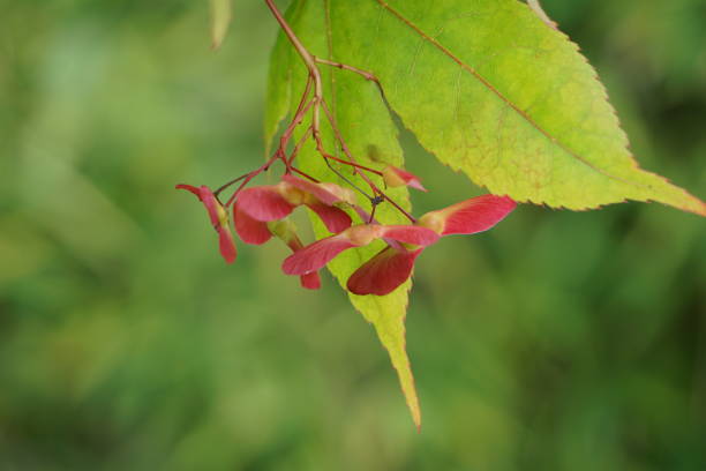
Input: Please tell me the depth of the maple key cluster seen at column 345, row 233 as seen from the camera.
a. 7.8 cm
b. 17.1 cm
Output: b. 17.1 cm
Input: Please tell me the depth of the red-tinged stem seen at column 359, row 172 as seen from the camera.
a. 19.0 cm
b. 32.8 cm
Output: a. 19.0 cm
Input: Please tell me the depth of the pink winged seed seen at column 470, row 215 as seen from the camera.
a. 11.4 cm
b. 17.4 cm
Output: b. 17.4 cm
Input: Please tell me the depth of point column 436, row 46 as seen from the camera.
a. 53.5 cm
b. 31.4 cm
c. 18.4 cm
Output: c. 18.4 cm
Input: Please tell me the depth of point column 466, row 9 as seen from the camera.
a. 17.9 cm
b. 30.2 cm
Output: a. 17.9 cm
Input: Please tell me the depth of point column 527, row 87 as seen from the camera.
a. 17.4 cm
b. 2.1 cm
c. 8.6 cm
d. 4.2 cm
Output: a. 17.4 cm
